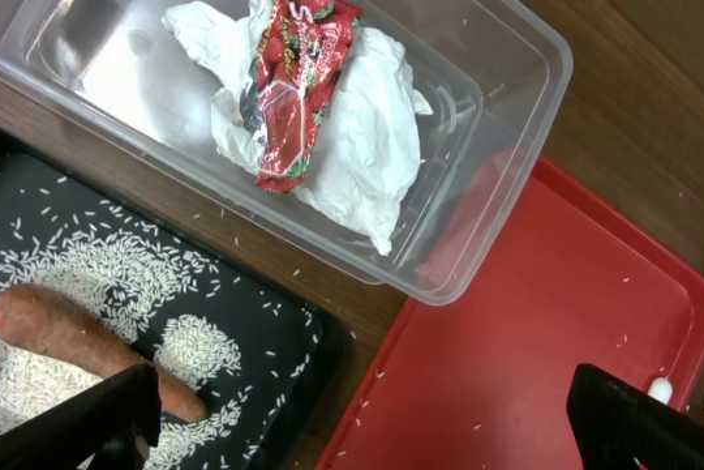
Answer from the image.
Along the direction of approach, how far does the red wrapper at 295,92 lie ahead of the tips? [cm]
22.1 centimetres
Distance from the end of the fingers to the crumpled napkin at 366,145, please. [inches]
9.0 inches
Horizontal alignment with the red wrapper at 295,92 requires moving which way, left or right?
left
